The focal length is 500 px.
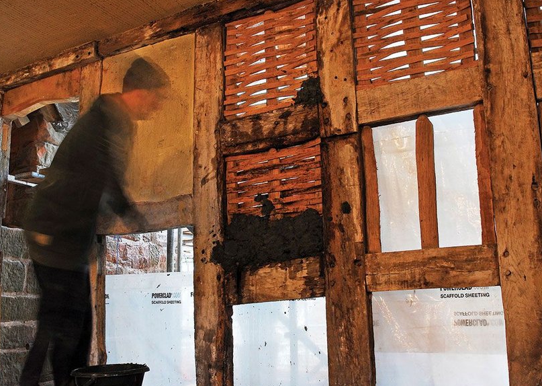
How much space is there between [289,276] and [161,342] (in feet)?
4.95

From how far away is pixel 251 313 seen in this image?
326 centimetres

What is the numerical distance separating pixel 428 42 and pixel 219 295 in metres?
1.75

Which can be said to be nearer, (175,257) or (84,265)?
(84,265)

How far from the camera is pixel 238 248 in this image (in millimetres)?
2830

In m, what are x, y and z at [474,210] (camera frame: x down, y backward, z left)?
(0.09, -2.69, -1.08)

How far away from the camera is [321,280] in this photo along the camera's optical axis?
8.57ft

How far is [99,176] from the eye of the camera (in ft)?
8.46

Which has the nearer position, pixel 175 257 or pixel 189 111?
pixel 189 111

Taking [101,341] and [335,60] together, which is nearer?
[335,60]

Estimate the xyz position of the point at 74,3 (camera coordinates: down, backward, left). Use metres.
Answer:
(-1.19, -3.10, 1.23)

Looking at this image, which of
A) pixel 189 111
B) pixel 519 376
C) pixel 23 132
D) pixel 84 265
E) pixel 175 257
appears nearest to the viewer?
pixel 519 376

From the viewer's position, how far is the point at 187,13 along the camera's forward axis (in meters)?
3.23

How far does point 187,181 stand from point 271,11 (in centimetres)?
115

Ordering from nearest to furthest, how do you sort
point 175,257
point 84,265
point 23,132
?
point 84,265 → point 23,132 → point 175,257

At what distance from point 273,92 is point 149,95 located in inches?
37.7

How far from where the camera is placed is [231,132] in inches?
117

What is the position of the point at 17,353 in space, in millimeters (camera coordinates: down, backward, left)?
(1281, -3920, 2024)

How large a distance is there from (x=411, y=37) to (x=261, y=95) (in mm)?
882

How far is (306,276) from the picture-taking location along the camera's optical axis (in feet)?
8.68

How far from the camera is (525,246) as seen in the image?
221cm

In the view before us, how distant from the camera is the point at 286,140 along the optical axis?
2815mm

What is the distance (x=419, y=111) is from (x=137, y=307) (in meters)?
2.49
